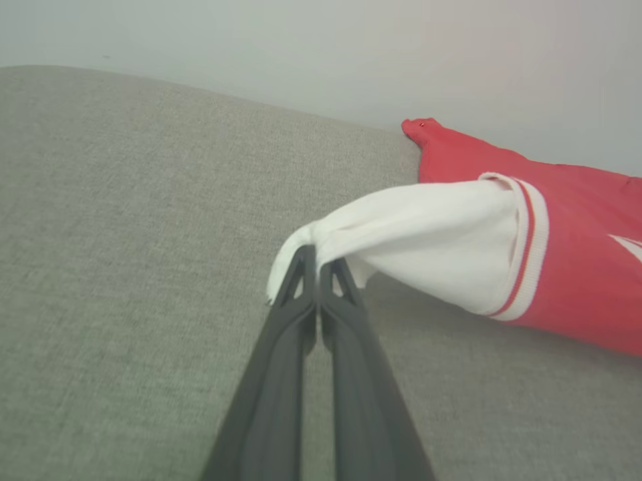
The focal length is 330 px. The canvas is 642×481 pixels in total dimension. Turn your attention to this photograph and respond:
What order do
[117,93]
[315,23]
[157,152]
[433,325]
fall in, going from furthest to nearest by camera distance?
[315,23]
[117,93]
[157,152]
[433,325]

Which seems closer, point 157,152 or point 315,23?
point 157,152

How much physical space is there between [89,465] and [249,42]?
0.498 m

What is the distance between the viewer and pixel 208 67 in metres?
0.486

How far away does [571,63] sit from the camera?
436 millimetres

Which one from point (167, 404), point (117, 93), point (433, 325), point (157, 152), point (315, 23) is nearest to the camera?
point (167, 404)

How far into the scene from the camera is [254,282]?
180 millimetres

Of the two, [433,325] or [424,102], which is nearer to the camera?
[433,325]

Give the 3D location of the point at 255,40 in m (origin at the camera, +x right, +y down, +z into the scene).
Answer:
(-0.093, -0.285, 0.453)

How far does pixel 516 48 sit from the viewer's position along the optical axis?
430 mm

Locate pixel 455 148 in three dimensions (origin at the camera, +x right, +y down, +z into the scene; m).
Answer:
(0.145, -0.100, 0.344)

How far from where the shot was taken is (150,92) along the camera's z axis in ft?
1.016

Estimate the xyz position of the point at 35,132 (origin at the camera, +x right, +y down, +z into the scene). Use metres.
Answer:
(-0.210, -0.079, 0.236)

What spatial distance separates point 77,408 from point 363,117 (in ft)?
1.644

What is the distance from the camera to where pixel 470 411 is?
15.4cm

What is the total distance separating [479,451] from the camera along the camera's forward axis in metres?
0.144

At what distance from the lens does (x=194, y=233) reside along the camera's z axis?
195 millimetres

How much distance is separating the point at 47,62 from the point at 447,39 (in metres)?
0.607

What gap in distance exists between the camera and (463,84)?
472mm

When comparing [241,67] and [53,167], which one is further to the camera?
[241,67]

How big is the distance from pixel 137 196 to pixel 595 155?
692 mm

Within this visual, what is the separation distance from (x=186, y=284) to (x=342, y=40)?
0.419 metres
